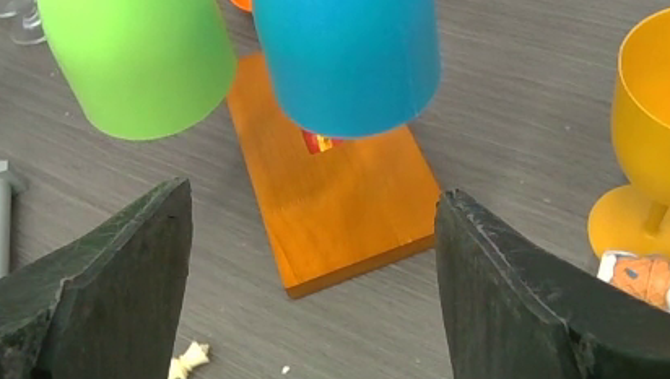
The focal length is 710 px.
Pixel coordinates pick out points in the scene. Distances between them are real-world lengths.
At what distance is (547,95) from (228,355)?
299 millimetres

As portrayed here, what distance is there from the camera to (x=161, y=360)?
0.126 meters

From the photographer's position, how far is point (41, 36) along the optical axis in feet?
2.150

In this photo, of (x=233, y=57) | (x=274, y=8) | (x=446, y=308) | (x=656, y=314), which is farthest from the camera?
(x=233, y=57)

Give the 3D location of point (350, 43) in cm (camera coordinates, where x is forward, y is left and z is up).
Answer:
(27.0, -0.6, 5.7)

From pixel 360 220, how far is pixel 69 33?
24.3cm

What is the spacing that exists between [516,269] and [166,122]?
0.828 feet

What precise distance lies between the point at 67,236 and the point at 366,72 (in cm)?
34.1

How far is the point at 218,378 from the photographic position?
457 millimetres

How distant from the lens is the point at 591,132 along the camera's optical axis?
1.670 ft

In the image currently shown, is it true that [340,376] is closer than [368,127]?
No

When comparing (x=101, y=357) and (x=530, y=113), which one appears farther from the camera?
(x=530, y=113)

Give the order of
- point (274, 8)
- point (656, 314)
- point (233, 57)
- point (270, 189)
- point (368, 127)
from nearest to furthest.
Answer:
point (656, 314) → point (274, 8) → point (368, 127) → point (233, 57) → point (270, 189)

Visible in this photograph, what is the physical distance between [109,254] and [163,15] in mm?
208

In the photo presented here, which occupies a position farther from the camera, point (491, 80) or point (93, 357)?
point (491, 80)

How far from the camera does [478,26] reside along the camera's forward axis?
0.580 m

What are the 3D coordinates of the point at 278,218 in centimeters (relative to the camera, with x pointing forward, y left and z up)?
(48.8, 3.9, -1.9)

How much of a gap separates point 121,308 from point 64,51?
227mm

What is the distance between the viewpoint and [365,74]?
283 mm

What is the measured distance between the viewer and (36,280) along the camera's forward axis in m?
0.093

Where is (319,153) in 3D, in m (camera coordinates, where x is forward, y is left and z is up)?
(0.511, 0.012, 0.027)

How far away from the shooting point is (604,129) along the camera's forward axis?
508 mm

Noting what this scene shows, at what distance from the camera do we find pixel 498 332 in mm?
96
